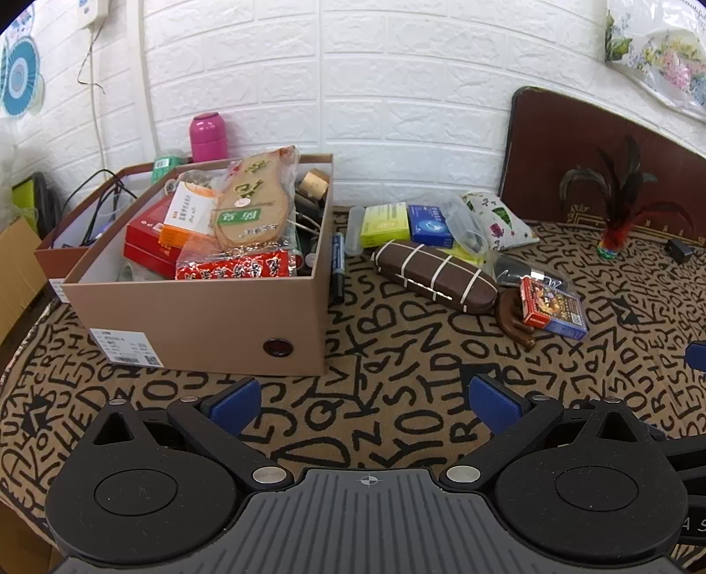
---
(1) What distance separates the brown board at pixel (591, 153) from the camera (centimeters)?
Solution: 46.1 cm
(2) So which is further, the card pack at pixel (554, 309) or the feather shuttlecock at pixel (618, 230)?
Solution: the feather shuttlecock
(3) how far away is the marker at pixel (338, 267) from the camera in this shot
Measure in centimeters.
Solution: 41.1 cm
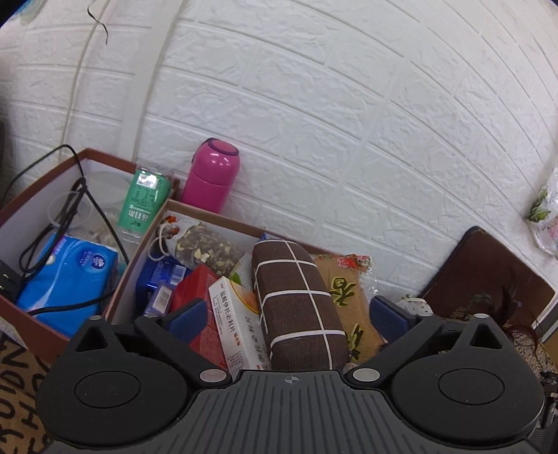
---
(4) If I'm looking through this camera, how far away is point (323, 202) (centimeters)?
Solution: 41.8 cm
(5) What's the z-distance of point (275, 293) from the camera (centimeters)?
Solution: 20.6 cm
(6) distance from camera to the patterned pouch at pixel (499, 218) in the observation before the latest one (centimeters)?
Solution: 45.2 cm
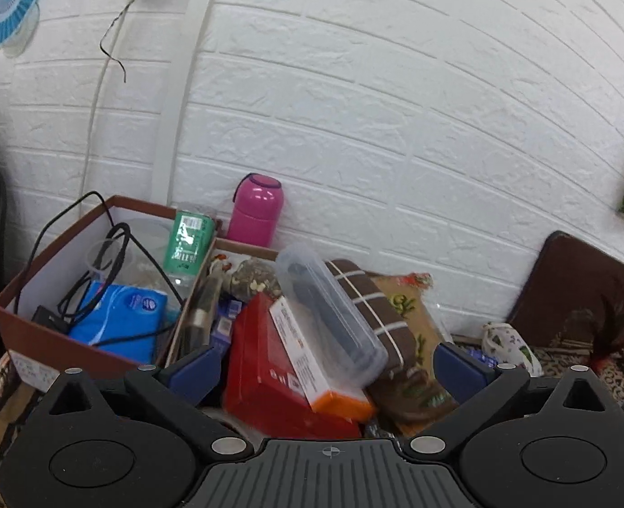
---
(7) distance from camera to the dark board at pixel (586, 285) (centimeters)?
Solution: 54.4 cm
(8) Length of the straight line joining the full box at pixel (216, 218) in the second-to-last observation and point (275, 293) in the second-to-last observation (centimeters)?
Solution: 14.8 cm
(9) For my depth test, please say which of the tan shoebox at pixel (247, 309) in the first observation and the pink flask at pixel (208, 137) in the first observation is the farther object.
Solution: the pink flask
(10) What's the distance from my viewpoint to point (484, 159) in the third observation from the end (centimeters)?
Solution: 51.7 cm
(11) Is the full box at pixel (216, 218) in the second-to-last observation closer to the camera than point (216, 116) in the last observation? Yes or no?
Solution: yes
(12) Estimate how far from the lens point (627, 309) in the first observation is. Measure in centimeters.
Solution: 37.0 cm
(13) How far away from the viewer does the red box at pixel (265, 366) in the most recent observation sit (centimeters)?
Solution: 22.3 cm
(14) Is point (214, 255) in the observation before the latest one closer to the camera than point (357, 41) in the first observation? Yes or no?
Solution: yes
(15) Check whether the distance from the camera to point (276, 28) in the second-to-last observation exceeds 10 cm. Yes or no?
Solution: yes
